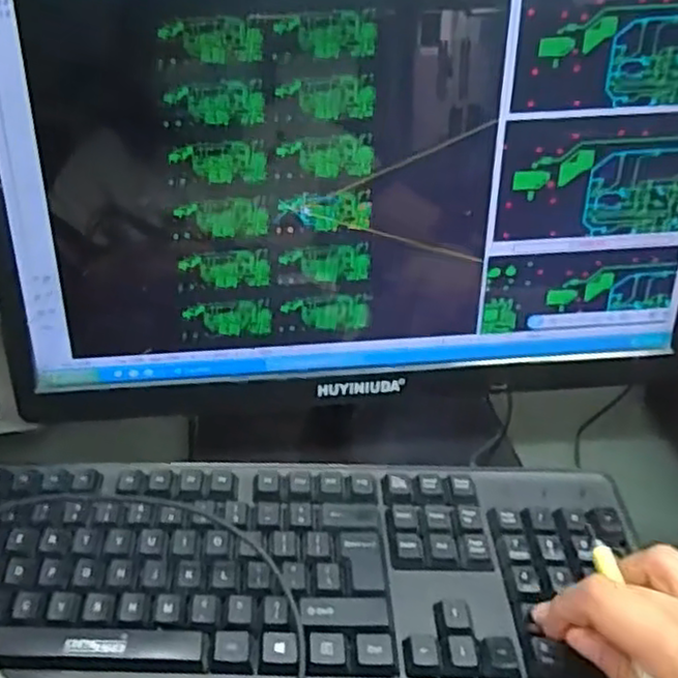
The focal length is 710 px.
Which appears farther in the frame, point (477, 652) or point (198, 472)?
point (198, 472)

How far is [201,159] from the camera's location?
38.7cm

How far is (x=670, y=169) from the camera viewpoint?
439 millimetres

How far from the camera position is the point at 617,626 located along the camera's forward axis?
329mm

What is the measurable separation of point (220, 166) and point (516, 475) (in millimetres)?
265

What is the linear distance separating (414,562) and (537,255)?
7.70 inches

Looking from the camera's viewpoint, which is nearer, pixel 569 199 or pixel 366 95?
pixel 366 95

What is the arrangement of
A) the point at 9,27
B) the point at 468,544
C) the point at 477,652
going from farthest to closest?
the point at 468,544 > the point at 477,652 > the point at 9,27

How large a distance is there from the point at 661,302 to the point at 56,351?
386 millimetres

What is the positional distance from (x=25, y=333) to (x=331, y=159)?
0.21 meters

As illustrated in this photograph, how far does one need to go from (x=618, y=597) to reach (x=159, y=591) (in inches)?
8.80

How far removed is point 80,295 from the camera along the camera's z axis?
30.11 inches

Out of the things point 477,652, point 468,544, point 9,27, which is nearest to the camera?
point 9,27

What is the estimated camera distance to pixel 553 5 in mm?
381

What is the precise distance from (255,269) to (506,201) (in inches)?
6.05

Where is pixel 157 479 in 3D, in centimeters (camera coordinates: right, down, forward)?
(-11.4, 8.6, 43.5)

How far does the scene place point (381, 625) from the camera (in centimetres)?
38.7

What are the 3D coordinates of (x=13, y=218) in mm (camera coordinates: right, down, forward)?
(-185, -68, 380)

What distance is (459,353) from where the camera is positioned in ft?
1.56

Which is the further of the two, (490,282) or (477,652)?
(490,282)

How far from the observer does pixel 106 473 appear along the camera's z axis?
17.48 inches

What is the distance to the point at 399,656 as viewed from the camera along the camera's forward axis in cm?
37.8

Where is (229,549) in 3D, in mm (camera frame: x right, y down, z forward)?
(-64, 118, 407)
